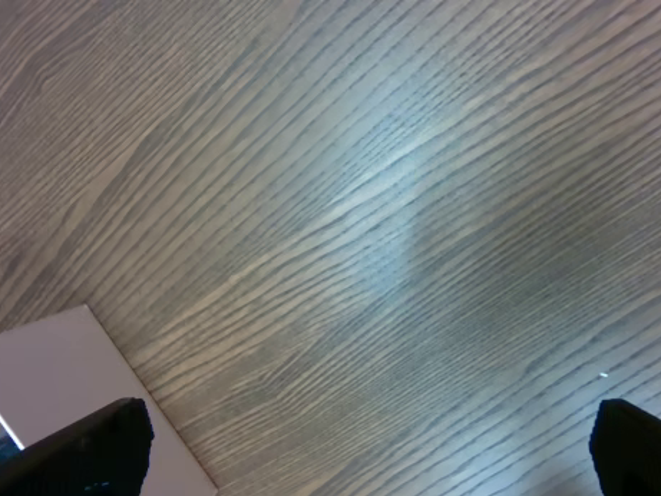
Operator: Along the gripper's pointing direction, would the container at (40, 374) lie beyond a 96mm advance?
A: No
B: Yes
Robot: B
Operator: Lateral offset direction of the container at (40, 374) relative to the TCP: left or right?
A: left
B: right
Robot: A
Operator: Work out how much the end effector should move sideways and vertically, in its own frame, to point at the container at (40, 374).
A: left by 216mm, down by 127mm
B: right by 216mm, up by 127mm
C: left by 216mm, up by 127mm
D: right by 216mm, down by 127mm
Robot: A
